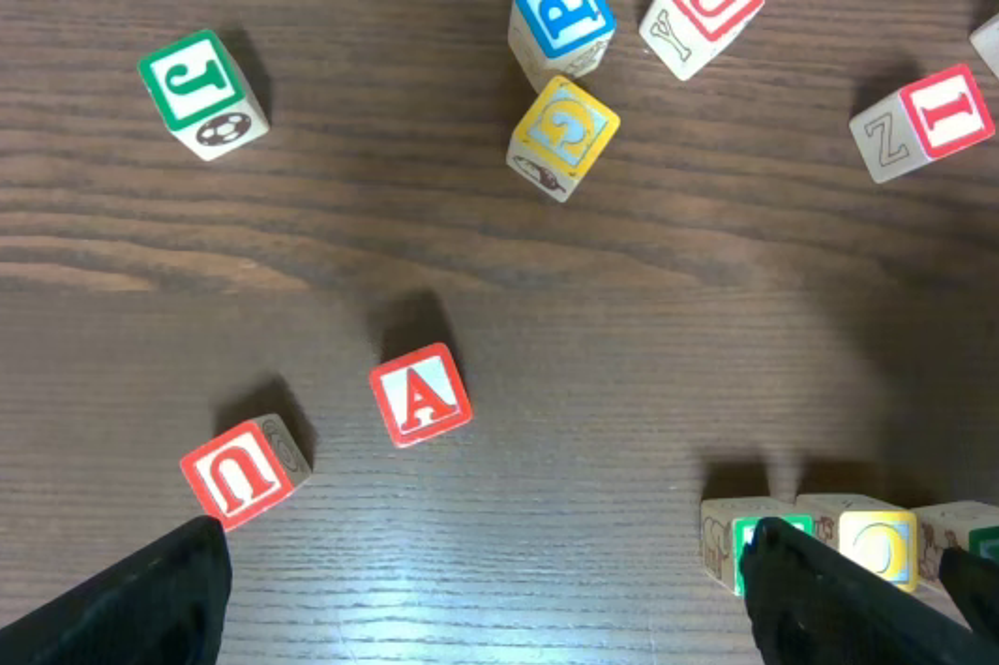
Quick check: width of the block @ 197,85 in centimetres? Tell me briefly. -> Around 3.2 centimetres across.
Estimate the distance from the camera to the cube @ 730,516. Measure in centimetres. Tell me briefly. -> Estimated at 22.5 centimetres.
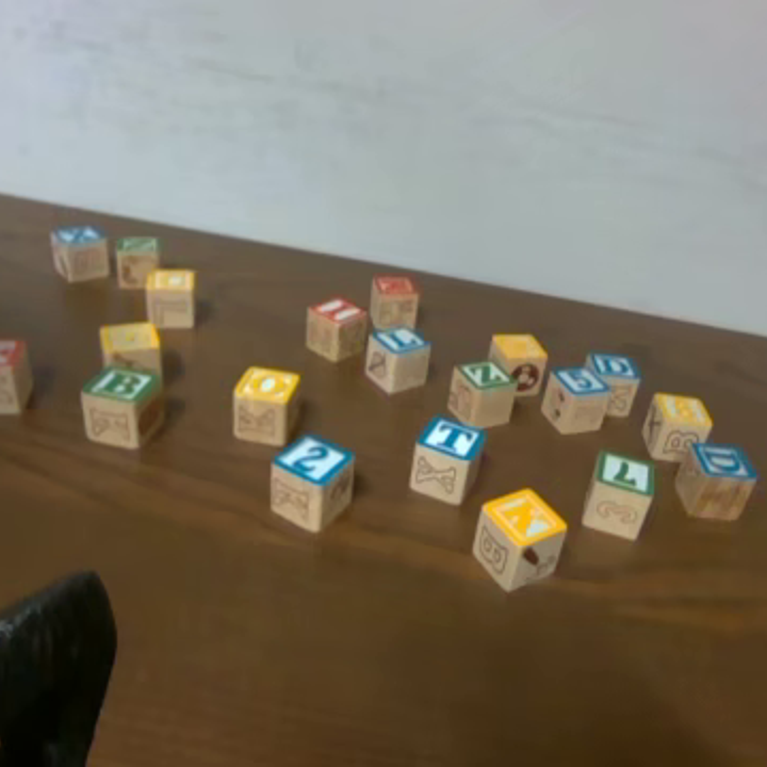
Quick check: width of the cube @ 450,444 in centimetres? Tell me briefly. -> Around 3.1 centimetres across.
Estimate the distance from the camera to the yellow block @ 527,518. Measure in centimetres. Tell me briefly. -> Estimated at 31.3 centimetres.
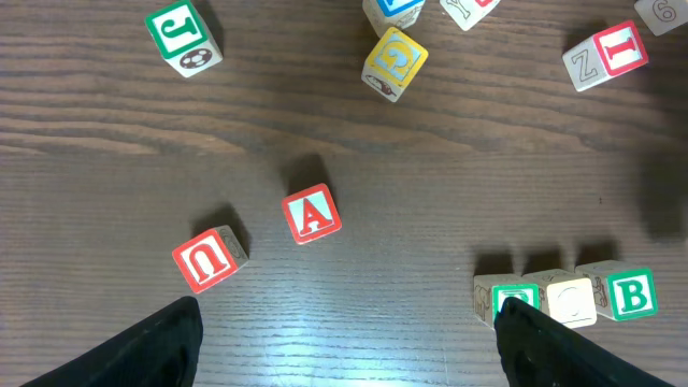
Estimate the distance from the camera to the block @ 177,28. Measure in centimetres. Tell me briefly. -> Estimated at 21.1 centimetres.
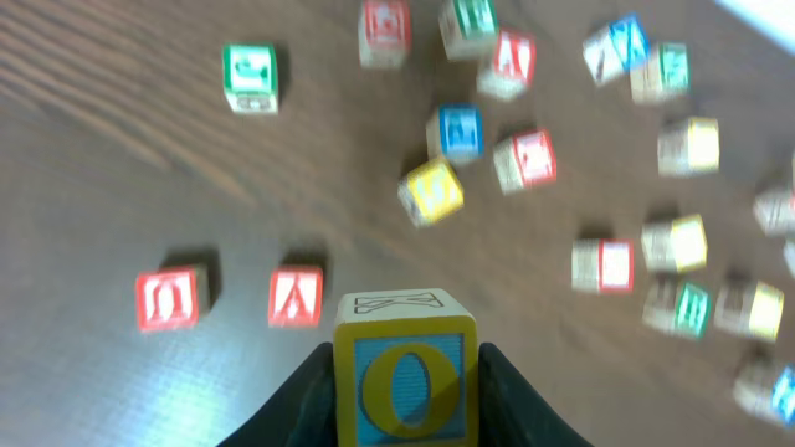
Estimate the distance from the camera to the block @ 404,330. Measure in centimetres. Tell me briefly. -> Estimated at 8.1 centimetres.
